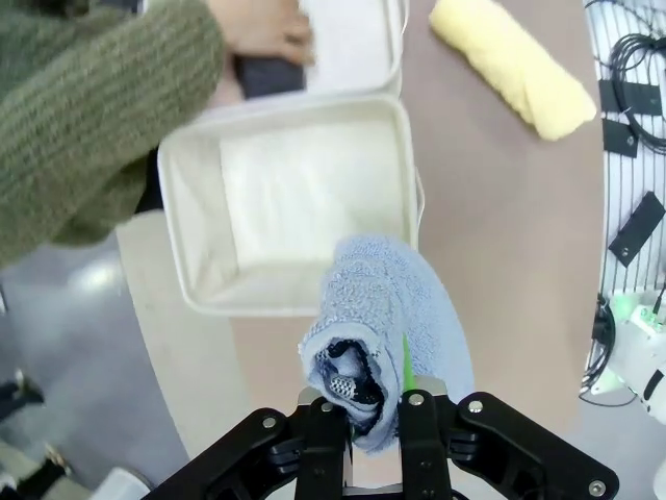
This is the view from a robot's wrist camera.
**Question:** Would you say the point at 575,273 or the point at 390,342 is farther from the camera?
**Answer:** The point at 575,273

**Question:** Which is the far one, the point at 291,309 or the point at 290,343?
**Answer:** The point at 290,343

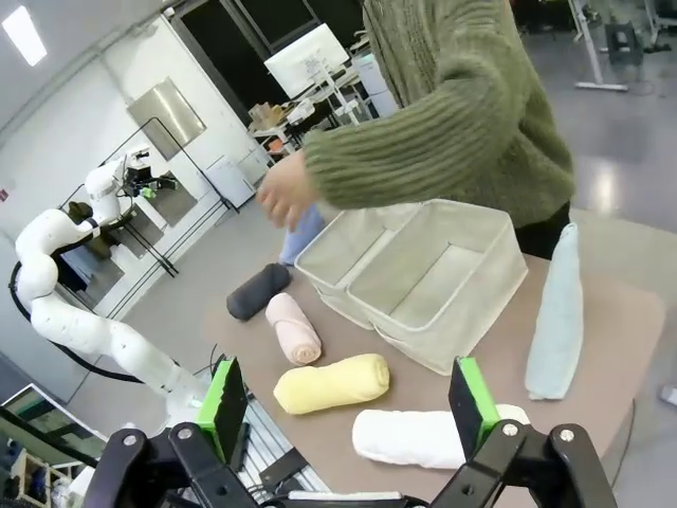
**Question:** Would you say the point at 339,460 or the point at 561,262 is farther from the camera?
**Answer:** The point at 339,460

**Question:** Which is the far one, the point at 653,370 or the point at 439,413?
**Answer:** The point at 653,370

